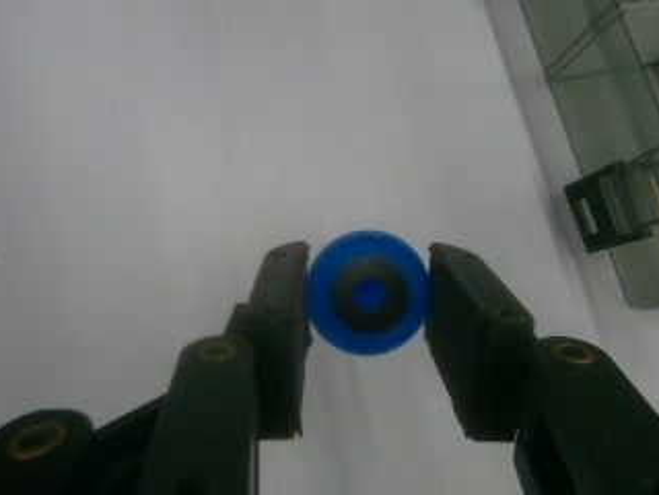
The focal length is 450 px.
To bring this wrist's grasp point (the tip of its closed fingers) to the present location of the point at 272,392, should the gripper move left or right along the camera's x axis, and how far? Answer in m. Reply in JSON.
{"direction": "left", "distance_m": 0.017}

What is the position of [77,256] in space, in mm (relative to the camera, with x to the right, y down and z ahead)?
(-80, 3, 140)

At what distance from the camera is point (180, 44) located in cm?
15.9

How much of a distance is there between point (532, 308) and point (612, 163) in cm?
5.5

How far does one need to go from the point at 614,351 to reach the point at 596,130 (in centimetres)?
8.0

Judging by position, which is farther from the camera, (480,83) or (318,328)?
(480,83)

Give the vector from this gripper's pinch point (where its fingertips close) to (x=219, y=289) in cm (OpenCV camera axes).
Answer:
(-4.4, 0.5, 3.3)

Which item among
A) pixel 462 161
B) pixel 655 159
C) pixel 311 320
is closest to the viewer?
pixel 311 320

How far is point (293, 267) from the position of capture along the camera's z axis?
0.288ft

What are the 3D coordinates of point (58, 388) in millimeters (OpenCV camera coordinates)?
(-81, 42, 133)

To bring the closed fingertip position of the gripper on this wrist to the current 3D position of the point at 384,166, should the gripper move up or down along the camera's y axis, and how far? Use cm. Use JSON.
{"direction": "up", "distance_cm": 3.8}

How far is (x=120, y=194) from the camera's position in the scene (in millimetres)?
146

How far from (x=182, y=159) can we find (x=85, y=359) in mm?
70

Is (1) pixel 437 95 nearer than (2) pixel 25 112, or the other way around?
(2) pixel 25 112

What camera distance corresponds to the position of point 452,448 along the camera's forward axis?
147 mm

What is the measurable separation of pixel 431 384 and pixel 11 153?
15.7 centimetres

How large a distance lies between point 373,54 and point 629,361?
5.84 inches

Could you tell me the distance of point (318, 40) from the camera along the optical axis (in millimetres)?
168

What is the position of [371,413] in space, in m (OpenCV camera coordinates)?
(0.014, 0.054, 0.145)

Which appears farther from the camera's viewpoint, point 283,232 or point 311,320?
point 283,232

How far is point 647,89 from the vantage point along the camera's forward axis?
135 mm

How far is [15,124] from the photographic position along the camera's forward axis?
145mm

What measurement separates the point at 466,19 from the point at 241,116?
0.100m

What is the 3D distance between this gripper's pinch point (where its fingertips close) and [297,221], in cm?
4.8

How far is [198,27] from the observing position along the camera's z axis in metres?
0.162

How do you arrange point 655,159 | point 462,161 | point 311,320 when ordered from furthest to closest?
1. point 462,161
2. point 655,159
3. point 311,320

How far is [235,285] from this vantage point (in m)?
0.146
